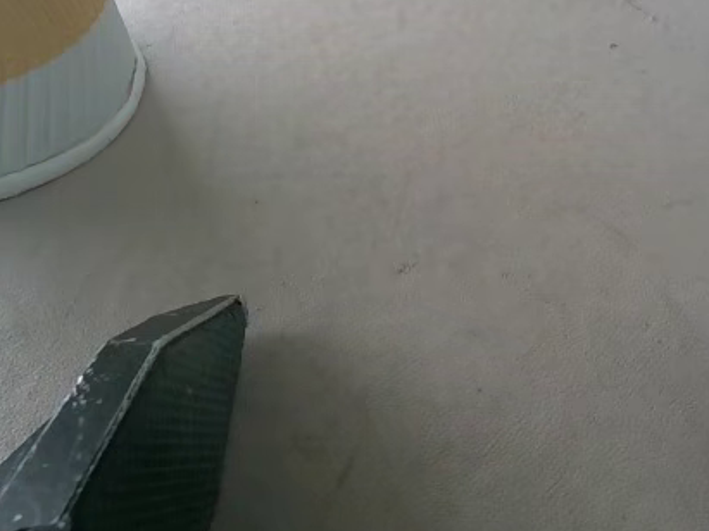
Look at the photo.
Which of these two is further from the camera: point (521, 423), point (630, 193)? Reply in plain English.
Point (630, 193) lies farther out.

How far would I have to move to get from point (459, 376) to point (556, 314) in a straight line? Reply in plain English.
About 0.8 in apart.

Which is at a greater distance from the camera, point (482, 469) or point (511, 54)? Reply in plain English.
Probably point (511, 54).

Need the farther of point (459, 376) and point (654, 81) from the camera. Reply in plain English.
Point (654, 81) lies farther out.

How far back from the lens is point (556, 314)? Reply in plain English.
It's roughly 4.3 in from the lens.

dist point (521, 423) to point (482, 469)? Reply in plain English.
Roughly 0.4 in.

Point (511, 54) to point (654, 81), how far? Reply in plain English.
About 1.3 in.

